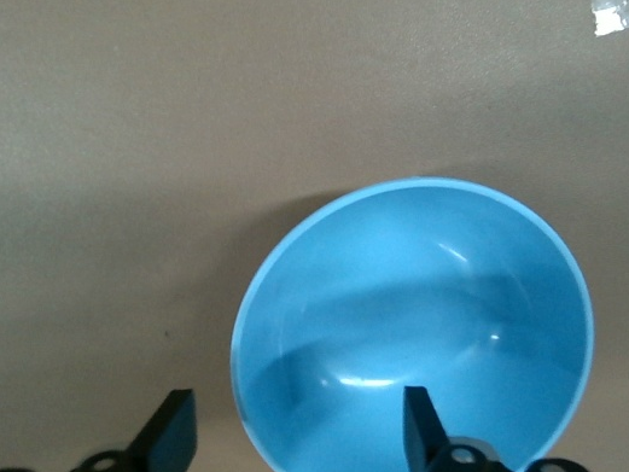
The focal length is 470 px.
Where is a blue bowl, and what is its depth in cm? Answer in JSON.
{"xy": [435, 284], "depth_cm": 21.4}
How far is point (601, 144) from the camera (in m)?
0.22
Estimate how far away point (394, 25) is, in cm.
19.7
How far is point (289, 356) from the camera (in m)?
0.21
